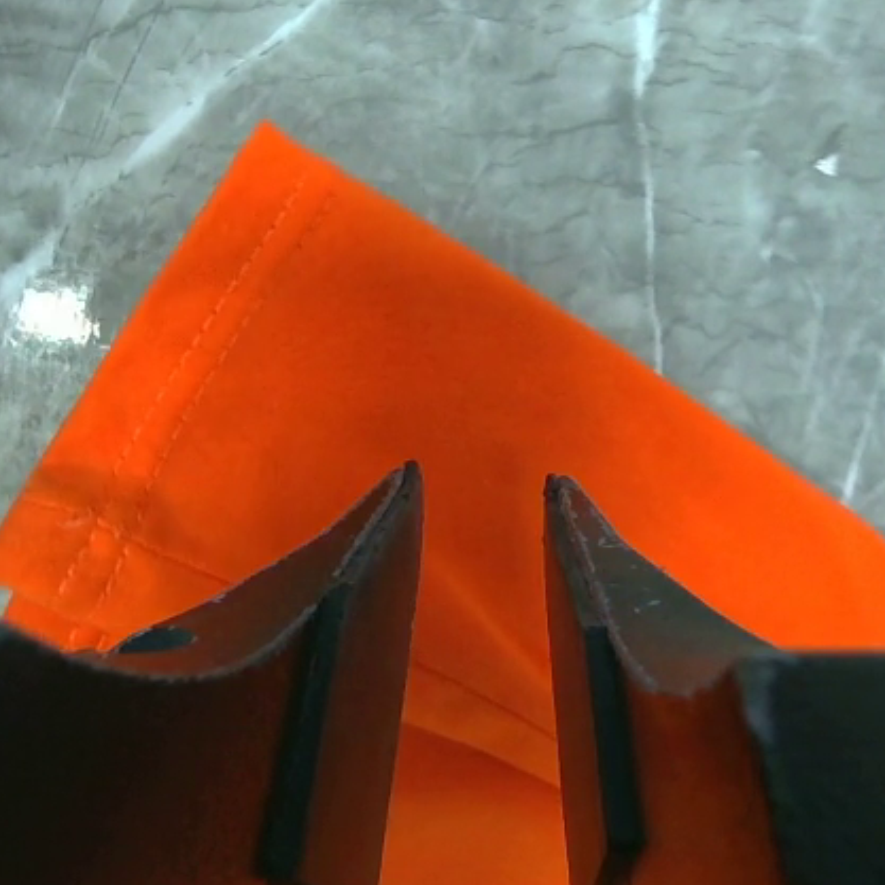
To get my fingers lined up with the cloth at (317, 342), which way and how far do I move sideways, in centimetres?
Around 3.2 cm left.
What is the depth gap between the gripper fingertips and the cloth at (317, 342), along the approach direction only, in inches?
Around 1.0 in to go.
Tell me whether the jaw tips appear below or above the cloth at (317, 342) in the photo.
In the photo, the jaw tips are below the cloth at (317, 342).
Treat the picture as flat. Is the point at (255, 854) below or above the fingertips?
The point at (255, 854) appears below the fingertips in the picture.
